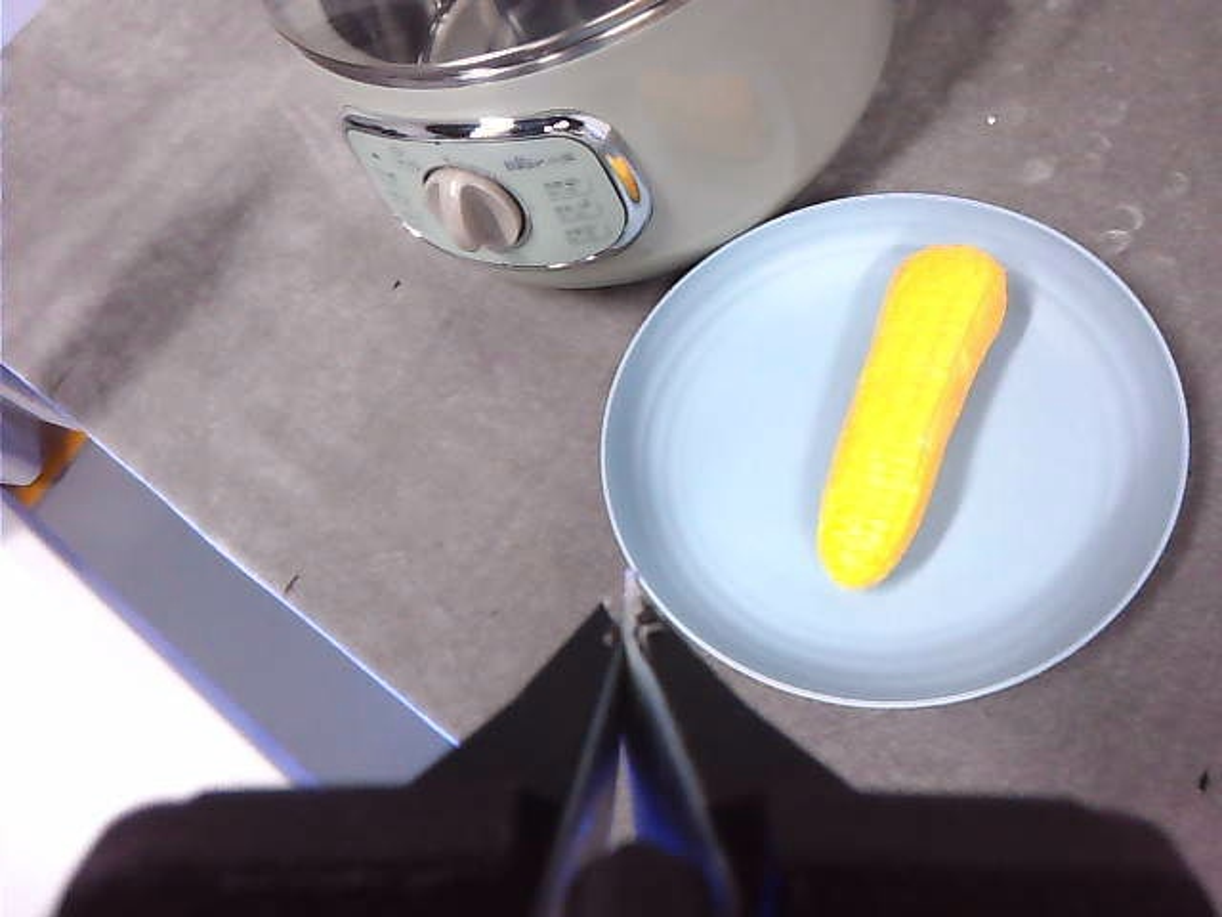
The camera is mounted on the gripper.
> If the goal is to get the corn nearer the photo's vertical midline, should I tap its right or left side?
Right
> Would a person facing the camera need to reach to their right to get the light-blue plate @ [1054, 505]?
No
